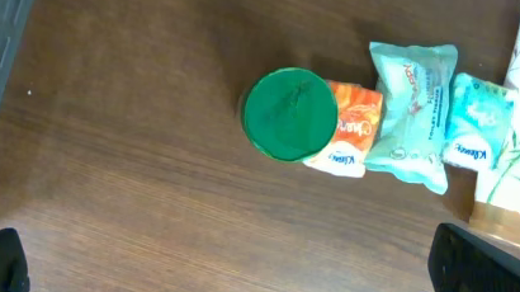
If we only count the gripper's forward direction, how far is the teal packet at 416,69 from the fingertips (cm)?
24.5 cm.
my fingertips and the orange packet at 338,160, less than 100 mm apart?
Nope.
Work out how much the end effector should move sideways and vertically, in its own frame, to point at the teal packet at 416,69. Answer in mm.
Right by 152 mm, down by 51 mm.
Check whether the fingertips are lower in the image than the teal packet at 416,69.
Yep.
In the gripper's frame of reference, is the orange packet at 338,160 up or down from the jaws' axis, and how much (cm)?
Down by 12.1 cm.
